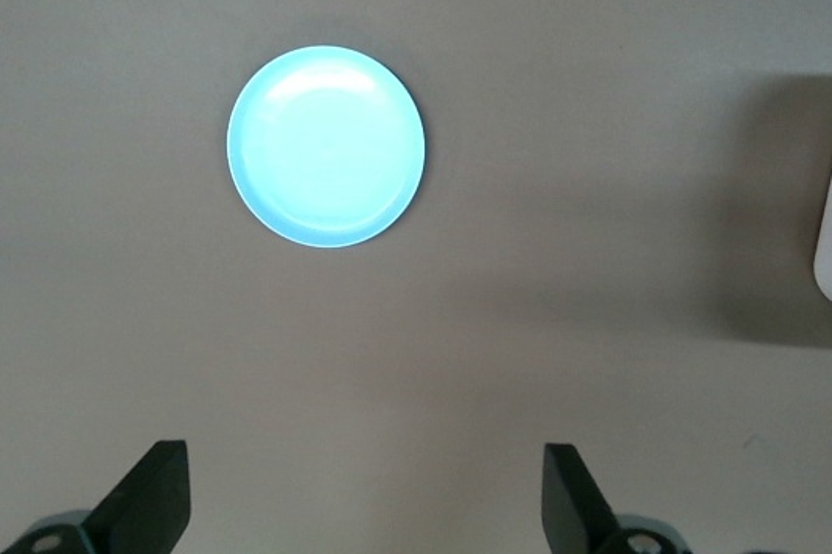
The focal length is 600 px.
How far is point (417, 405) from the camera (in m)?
0.63
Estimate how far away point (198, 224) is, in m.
0.60
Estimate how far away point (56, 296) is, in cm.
62.8
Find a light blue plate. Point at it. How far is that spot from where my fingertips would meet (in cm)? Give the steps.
Where the fingertips would meet: at (365, 477), depth: about 16.4 cm
Light blue plate: at (327, 140), depth: about 57.2 cm
Ahead = object depth - fingertip depth = 57.2 - 16.4 = 40.8 cm
Right of the fingertips: about -6.2 cm
Down from the fingertips: about -16.5 cm
Total distance = sqrt(ahead^2 + right^2 + down^2) = sqrt(40.8^2 + (-6.2)^2 + (-16.5)^2) = 44.4 cm
